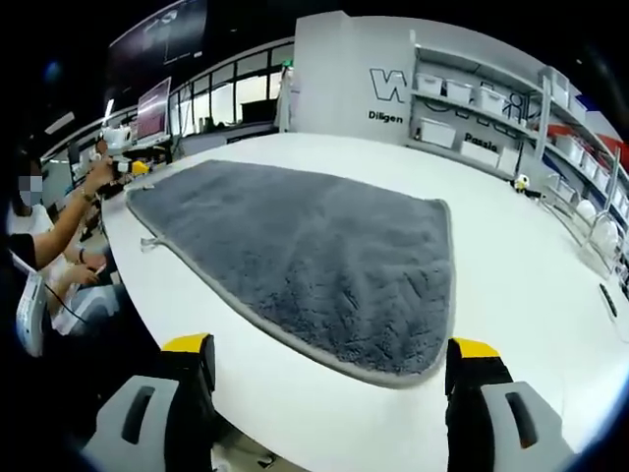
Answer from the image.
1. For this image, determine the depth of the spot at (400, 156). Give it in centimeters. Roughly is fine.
74 centimeters.
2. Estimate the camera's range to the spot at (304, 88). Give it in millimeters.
2318 millimeters.
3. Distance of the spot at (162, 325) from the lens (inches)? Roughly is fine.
5 inches.
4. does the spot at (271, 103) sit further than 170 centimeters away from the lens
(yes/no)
Yes.
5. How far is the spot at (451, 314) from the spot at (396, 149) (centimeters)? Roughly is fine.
91 centimeters.
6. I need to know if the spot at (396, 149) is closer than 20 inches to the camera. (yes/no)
No.
